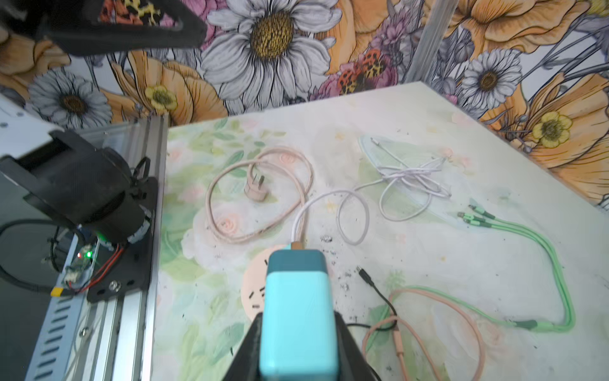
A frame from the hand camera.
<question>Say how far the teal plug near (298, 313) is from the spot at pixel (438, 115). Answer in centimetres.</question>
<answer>61.4 cm</answer>
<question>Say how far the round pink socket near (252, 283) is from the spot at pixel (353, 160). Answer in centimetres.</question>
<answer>29.3 cm</answer>
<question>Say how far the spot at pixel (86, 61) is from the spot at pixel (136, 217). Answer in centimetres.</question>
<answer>35.1 cm</answer>
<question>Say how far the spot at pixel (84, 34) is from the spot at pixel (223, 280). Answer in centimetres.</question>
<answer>25.7 cm</answer>
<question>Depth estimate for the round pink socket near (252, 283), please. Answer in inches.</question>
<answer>10.3 in</answer>
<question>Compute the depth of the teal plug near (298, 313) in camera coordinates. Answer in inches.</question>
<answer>2.9 in</answer>
